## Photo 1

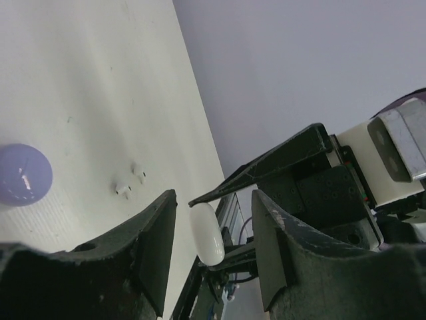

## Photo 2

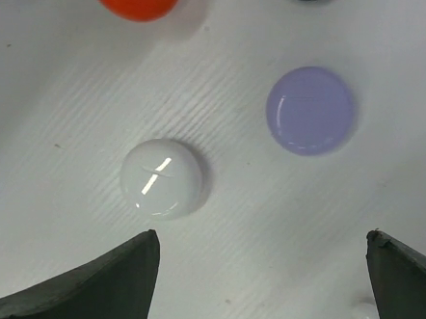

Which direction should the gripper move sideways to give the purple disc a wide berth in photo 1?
right
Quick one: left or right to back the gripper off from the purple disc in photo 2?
left
